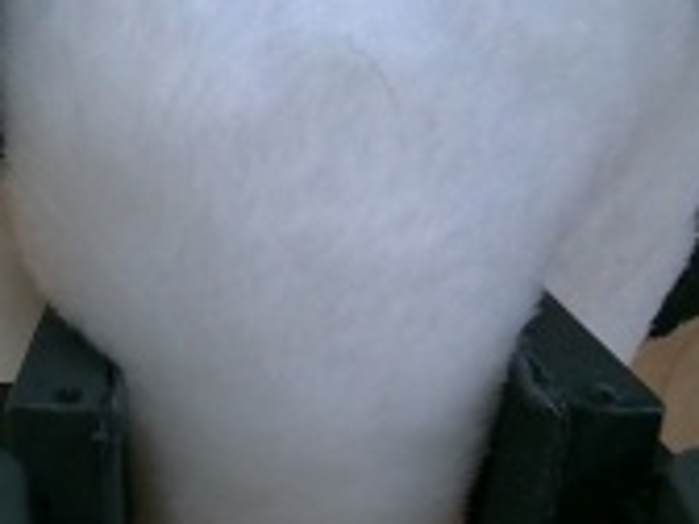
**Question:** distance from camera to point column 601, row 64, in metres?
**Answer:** 0.101m.

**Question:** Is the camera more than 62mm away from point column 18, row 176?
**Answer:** Yes.

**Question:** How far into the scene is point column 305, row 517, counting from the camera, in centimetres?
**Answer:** 9.0cm.

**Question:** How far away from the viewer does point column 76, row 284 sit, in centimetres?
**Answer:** 8.3cm.

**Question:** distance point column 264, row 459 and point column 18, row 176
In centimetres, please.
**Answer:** 3.8cm.

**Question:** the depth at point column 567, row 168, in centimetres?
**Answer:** 10.1cm.

